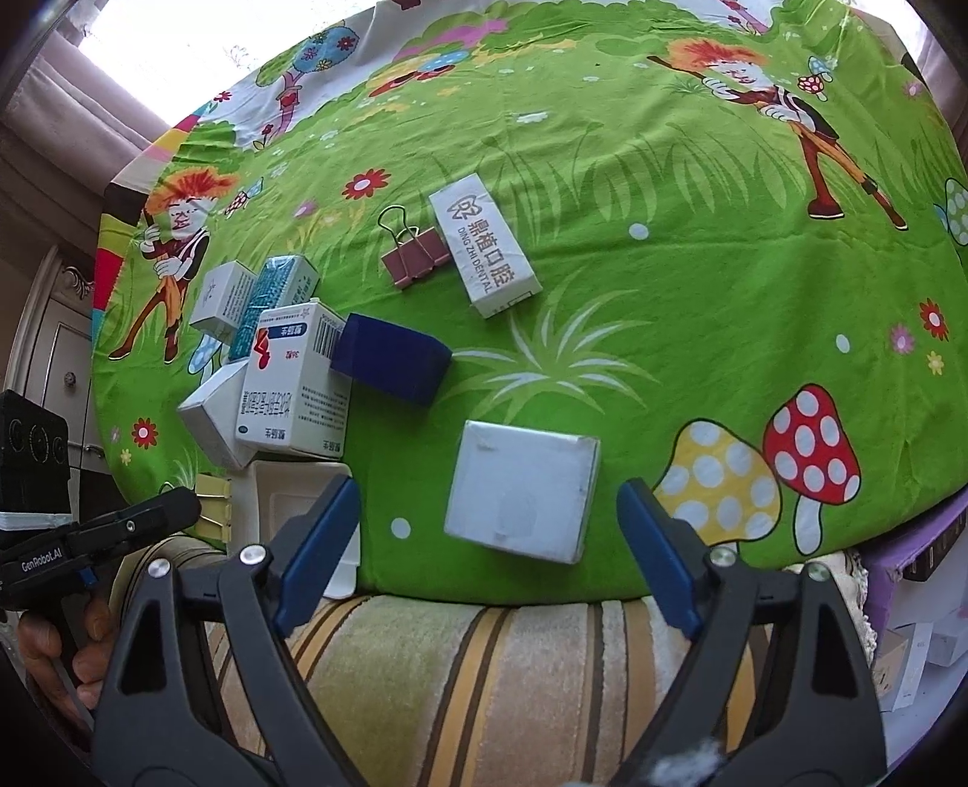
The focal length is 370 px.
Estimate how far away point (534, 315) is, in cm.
16.5
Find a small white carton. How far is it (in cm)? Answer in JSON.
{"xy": [227, 285], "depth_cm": 18.1}
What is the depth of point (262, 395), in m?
0.15
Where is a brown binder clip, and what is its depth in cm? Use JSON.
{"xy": [411, 258], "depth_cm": 18.3}
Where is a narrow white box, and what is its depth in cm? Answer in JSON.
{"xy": [492, 263], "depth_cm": 16.0}
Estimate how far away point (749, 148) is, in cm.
16.1
